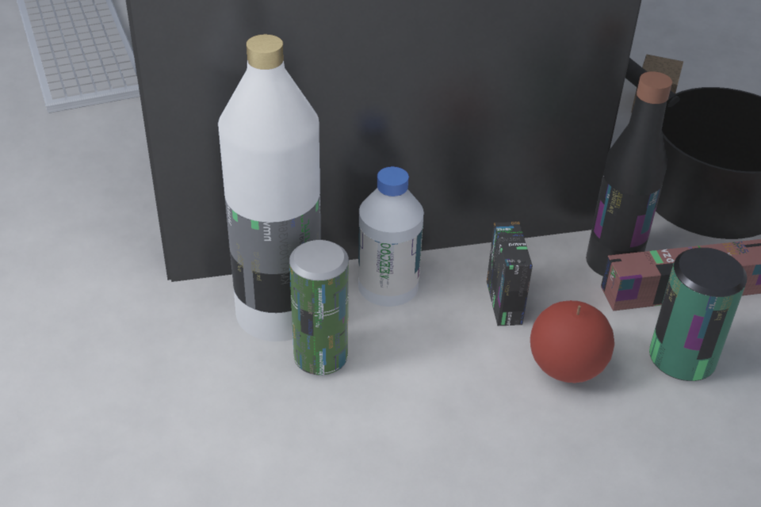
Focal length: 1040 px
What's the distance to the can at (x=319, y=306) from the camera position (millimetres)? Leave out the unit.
934
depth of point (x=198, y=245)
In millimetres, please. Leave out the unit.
1069
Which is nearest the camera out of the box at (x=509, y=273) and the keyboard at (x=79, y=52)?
box
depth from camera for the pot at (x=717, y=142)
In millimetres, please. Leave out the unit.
1276
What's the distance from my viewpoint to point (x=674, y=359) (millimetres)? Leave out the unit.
991
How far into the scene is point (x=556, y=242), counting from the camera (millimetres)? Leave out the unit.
1159
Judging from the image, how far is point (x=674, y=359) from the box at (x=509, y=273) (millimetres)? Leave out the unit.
177
